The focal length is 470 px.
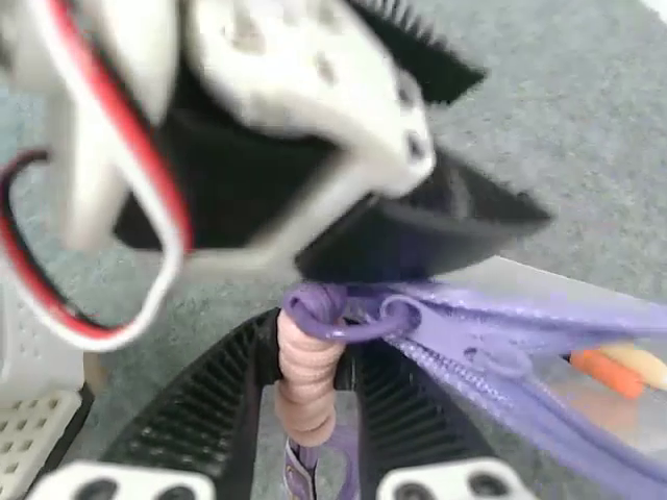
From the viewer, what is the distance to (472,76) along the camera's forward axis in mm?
113

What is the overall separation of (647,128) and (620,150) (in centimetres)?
3.5

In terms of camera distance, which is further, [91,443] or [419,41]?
[91,443]

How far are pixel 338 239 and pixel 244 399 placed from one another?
0.135 ft

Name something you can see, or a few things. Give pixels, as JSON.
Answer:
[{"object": "purple zipper", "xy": [489, 359]}, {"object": "orange stationery", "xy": [615, 371]}]

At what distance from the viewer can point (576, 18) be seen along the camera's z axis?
0.398m

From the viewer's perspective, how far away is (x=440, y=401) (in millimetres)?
96

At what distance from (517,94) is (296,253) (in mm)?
333

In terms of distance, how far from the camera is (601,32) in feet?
1.295

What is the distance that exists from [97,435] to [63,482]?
0.202 metres

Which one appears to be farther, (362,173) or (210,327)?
(210,327)

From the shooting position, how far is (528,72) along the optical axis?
370 mm

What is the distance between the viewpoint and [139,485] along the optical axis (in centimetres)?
6.9

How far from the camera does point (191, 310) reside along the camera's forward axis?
274 millimetres

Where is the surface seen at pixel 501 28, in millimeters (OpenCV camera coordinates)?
(129, -181, 384)

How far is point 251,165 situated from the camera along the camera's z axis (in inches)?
2.68

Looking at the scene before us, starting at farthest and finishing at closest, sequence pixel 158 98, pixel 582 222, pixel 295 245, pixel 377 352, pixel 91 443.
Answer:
1. pixel 582 222
2. pixel 91 443
3. pixel 377 352
4. pixel 295 245
5. pixel 158 98

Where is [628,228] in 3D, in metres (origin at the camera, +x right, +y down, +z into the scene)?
(0.196, -0.015, 0.324)
